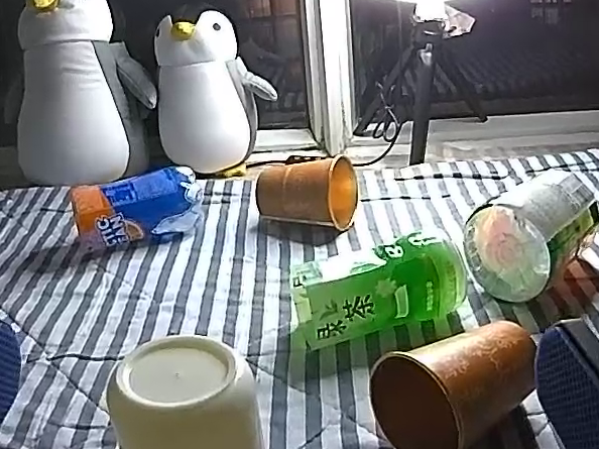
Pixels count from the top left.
Where in the image can you see the blue-orange bottle? Not visible? Then just say 'absent'.
(132, 205)
Where in the image do you see the cream cup, and how far from the camera (in cm)? Not visible? Then just say 'absent'.
(190, 440), 25.6 cm
Point to a green bottle. Not visible? Then just say 'absent'.
(378, 293)
